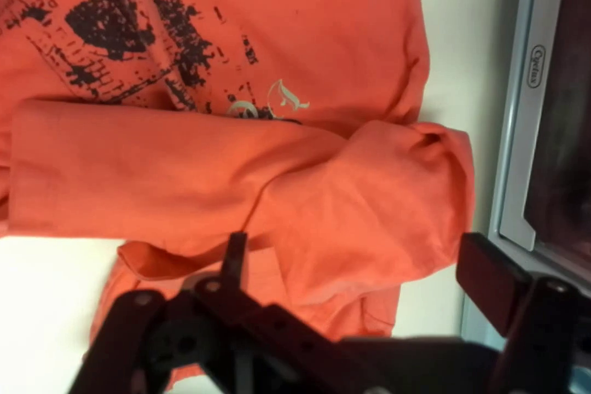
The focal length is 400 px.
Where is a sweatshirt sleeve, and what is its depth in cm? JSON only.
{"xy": [165, 178], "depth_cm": 23.5}
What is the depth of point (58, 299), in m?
0.275
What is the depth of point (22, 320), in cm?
27.4
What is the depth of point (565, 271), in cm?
26.5
